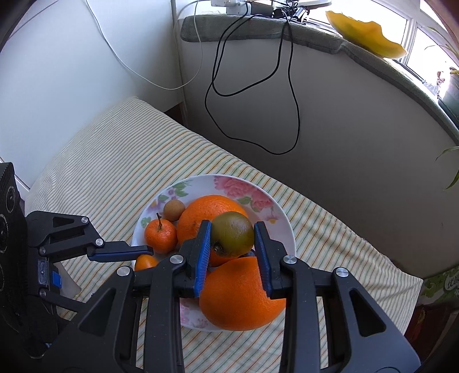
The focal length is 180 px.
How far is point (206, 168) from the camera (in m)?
0.26
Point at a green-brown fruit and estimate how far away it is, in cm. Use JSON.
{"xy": [232, 234], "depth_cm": 11.0}
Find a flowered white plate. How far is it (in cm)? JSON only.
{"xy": [275, 209], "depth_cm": 19.2}
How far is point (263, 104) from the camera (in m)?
0.39
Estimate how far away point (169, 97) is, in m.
0.54
